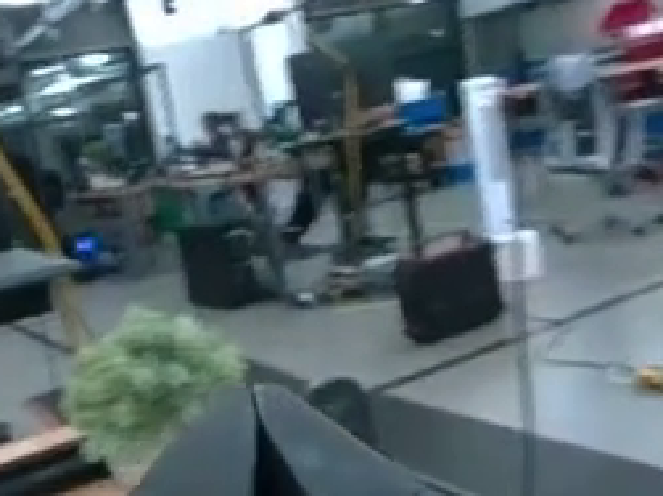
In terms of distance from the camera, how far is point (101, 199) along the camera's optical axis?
5197 millimetres

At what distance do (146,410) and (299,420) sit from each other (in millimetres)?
583

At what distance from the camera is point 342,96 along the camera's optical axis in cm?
495.4

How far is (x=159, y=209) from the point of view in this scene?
207.00 inches

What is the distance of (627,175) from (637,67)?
605mm

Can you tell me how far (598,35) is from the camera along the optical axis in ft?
17.186

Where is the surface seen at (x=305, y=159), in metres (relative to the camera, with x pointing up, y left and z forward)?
(0.500, 0.165, 4.911)

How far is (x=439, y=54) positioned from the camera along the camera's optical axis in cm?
530.6

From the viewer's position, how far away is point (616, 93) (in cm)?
522.0

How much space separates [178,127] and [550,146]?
227.0cm

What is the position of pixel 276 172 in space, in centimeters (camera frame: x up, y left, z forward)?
(42.8, 33.0, 491.7)

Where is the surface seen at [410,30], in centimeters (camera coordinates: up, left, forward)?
(128.8, -44.5, 524.6)

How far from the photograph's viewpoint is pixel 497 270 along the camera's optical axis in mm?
4107

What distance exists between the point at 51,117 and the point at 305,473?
5404 mm

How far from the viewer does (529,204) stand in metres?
5.521

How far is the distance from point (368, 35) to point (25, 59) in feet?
6.862

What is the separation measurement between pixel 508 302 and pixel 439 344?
507mm

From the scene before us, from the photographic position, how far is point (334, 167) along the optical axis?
16.281 ft
